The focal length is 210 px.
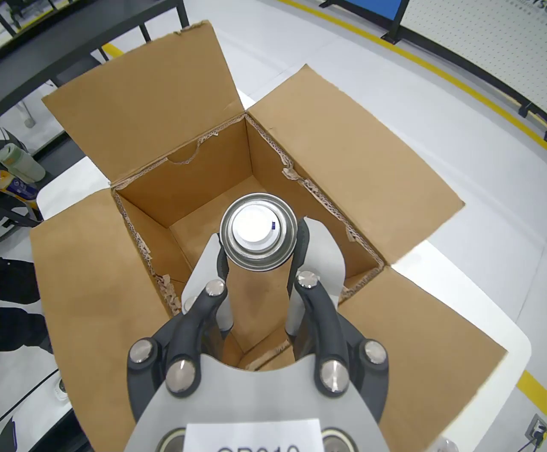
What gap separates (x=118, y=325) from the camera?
213mm

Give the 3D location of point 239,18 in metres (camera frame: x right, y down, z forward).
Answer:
(-0.273, -1.913, 1.808)

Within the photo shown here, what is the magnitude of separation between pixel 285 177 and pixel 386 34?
237.4 centimetres

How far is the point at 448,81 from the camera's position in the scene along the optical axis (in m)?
1.499

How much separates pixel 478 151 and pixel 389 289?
5.563ft

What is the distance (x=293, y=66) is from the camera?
5.042ft

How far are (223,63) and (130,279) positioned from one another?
0.308 m

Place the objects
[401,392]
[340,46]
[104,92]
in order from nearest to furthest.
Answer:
[401,392] < [104,92] < [340,46]

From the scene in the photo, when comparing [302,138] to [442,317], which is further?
[302,138]

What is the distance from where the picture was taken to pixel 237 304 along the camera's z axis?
368 millimetres

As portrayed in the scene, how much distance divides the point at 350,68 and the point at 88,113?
1.920 m

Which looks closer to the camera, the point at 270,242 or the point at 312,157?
the point at 270,242

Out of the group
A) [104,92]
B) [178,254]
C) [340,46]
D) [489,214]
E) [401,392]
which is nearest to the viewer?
[401,392]

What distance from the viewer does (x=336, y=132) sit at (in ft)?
0.945

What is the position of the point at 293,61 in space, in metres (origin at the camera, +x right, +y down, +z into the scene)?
(0.194, -1.267, 1.565)

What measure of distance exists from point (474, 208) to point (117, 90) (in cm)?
159.8

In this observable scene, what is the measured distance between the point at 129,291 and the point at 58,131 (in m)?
0.955

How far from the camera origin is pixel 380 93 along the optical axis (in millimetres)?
1454

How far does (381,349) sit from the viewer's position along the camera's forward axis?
0.070m

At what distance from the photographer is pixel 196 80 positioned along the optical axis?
0.276 meters

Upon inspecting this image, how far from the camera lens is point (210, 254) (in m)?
0.108

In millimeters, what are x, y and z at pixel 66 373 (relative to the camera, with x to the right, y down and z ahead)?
(-201, 148, 191)

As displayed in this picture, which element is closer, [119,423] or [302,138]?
[119,423]
